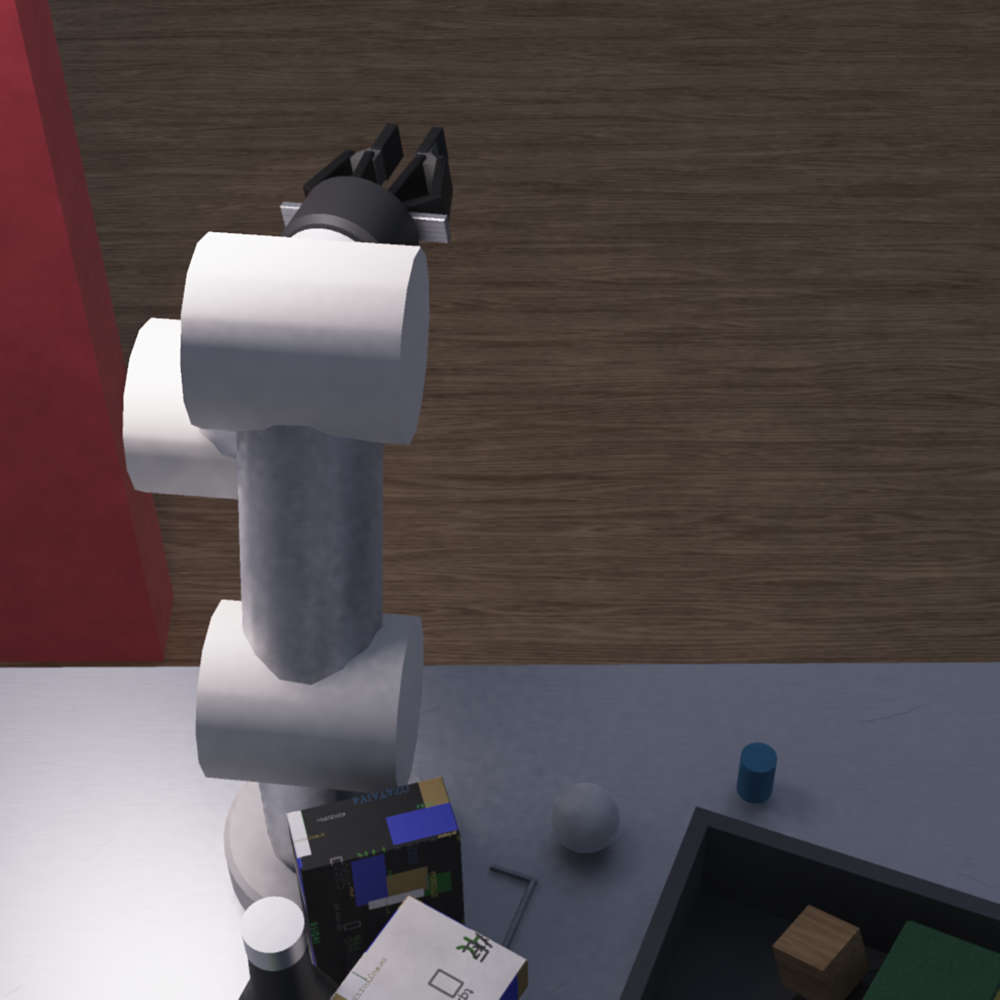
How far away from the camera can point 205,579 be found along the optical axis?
8.184ft

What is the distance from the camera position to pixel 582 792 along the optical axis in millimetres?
1200

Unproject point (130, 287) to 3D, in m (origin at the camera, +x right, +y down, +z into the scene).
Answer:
(-0.541, -0.311, 2.876)

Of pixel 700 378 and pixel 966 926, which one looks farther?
pixel 700 378

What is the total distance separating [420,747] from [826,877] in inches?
11.20

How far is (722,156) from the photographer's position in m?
3.066

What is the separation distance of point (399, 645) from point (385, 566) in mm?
1449

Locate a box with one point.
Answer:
(373,867)

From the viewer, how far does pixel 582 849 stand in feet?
3.937

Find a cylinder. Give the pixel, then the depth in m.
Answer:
[756, 772], 1.218 m

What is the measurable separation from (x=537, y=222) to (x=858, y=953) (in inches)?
78.34

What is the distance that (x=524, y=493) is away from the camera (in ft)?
8.489

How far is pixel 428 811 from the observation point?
103.1 cm

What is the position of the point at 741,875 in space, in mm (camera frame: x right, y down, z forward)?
(144, 223, 1168)

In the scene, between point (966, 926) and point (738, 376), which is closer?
point (966, 926)

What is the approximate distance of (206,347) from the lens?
96.1 cm

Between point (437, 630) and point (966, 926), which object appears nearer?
point (966, 926)

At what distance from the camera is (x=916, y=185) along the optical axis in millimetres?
3011

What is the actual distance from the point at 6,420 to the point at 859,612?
3.472 ft
